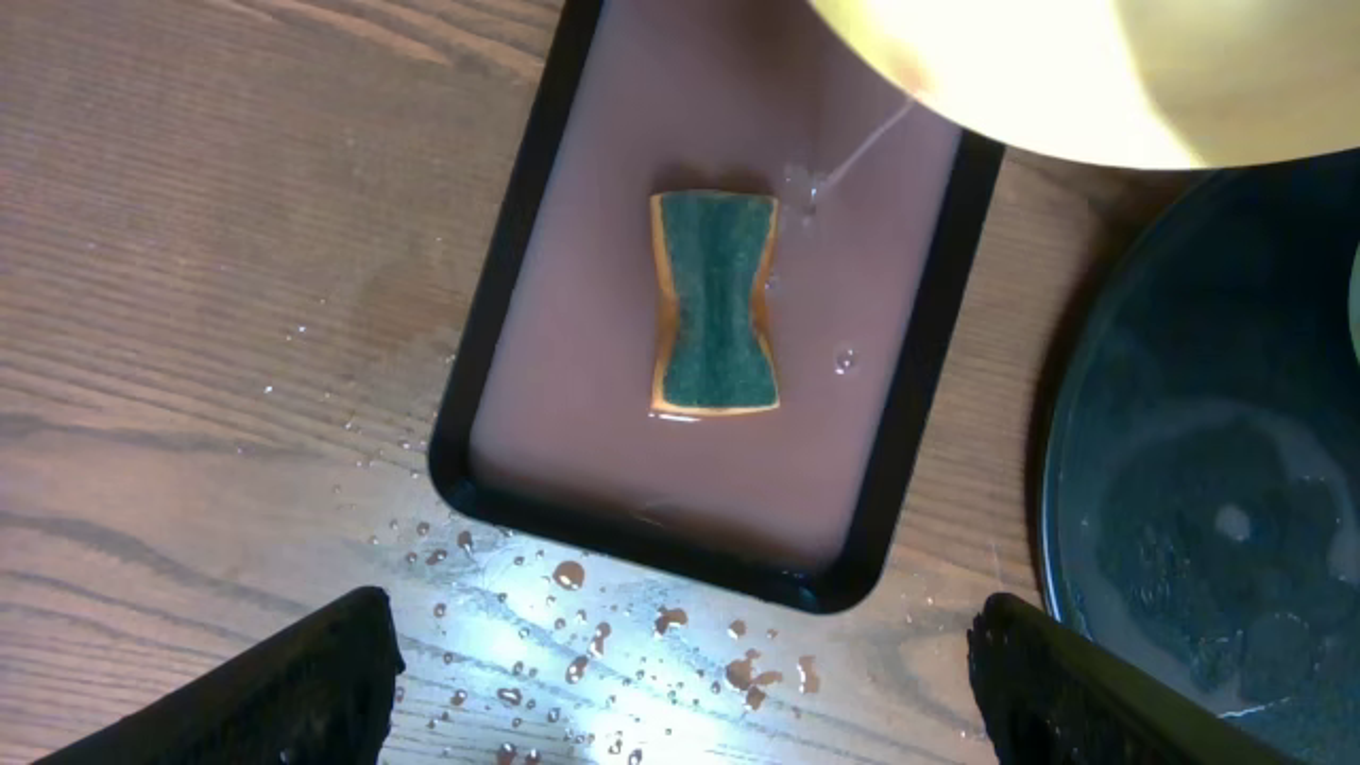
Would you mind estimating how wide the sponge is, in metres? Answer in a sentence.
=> To fit around the sponge, the fingers should spread 0.044 meters.
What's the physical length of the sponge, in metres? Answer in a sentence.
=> The object referred to as the sponge is roughly 0.092 meters long.
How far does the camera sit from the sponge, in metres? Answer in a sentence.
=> The sponge appears at a camera distance of 0.284 meters.
